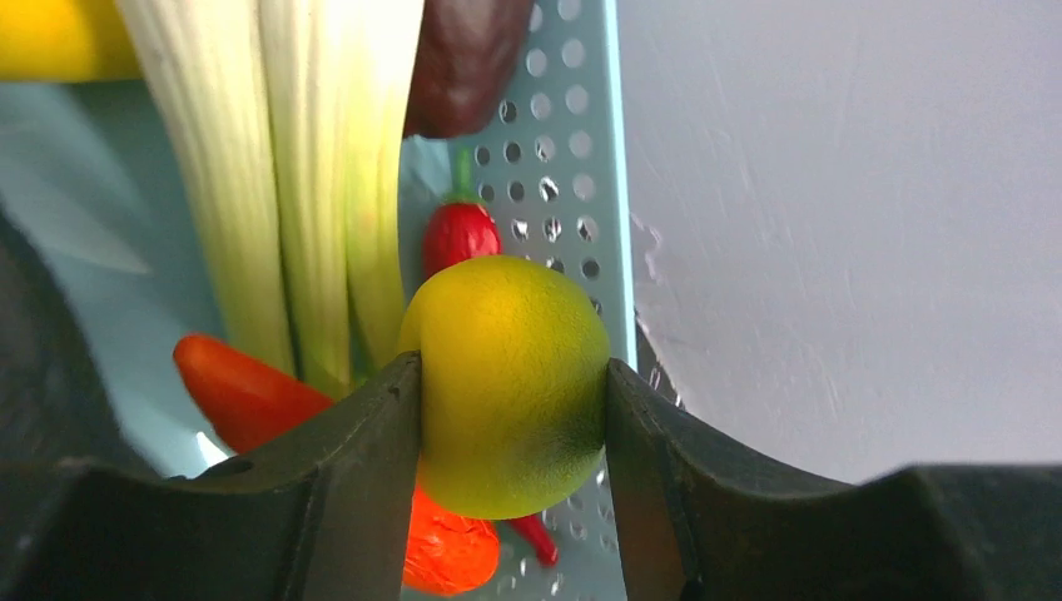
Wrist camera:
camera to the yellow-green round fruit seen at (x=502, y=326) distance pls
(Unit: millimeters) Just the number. 129
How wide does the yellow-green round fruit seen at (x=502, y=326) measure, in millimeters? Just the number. 45
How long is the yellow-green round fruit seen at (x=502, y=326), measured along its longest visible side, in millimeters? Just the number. 66
